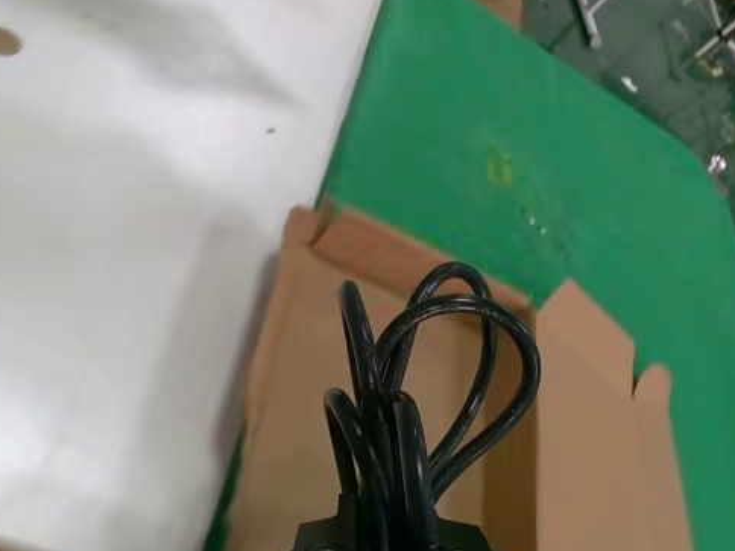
Q1. How distant is point (x=331, y=484) from point (x=146, y=40), in m? Return JSON.
A1. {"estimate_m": 0.379}

Q2. Distance of point (x=564, y=289) from the lens, in m? Return JSON.
A2. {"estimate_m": 0.503}

Q3. Range to point (x=70, y=245), in m? Return JSON.
A3. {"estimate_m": 0.369}

Q4. Less than 0.7 meters from the camera: is that where point (x=56, y=275) is? Return JSON.
A4. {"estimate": true}

Q5. Which sits closer to the camera, point (x=331, y=484) or point (x=52, y=448), in this frame? Return JSON.
A5. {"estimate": "point (x=52, y=448)"}

Q6. From where this photo was taken, how far away is point (x=146, y=40), in m? Return JSON.
A6. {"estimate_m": 0.485}

Q7. What's the range from the camera to point (x=432, y=443), in m? Return JSON.
A7. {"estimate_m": 0.426}

Q8. If I drew a straight line from point (x=432, y=443) to point (x=56, y=275), how long would it be, in m? Return JSON.
A8. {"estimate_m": 0.275}

